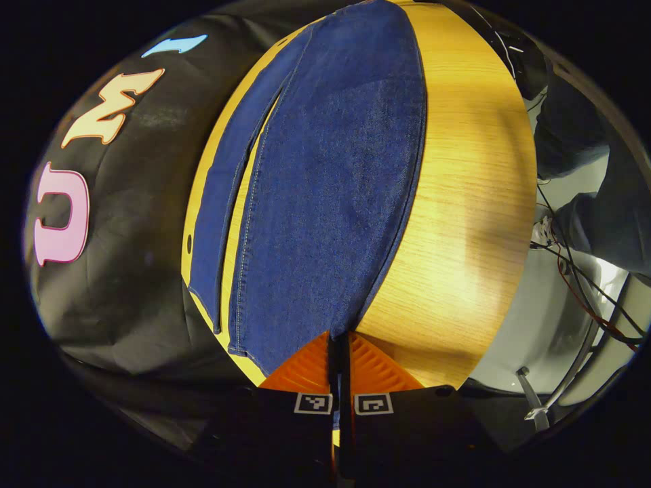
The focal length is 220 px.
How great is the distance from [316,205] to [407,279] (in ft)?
0.29

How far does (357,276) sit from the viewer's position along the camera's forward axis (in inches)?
5.01

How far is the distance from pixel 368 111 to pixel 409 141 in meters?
0.05

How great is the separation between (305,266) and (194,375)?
0.74m

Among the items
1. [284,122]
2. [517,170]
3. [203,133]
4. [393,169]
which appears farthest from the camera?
[203,133]

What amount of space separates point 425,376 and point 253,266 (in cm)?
19.0

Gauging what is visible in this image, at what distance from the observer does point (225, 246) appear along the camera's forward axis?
28.4 centimetres

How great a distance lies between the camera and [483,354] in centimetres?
7.5

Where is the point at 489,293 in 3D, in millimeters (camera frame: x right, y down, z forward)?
(77, 27, 78)

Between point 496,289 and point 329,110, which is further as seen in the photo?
point 329,110

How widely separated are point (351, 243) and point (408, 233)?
0.04 m

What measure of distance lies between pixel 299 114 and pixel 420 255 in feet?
0.65

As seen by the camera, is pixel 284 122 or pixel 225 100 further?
pixel 225 100

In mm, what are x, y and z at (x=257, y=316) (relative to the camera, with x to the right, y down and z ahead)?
(-72, 85, 207)

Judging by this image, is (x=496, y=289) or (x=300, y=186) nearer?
(x=496, y=289)

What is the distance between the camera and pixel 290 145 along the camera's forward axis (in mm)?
191

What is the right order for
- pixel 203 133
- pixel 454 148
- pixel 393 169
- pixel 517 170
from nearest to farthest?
pixel 517 170, pixel 454 148, pixel 393 169, pixel 203 133

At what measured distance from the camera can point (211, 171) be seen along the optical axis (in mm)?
390

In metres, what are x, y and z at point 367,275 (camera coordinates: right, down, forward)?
(0.024, 0.021, 0.123)

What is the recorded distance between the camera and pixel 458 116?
3.40 inches

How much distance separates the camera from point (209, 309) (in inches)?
12.61

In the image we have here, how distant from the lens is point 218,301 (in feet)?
0.96

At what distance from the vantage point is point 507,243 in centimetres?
7.4
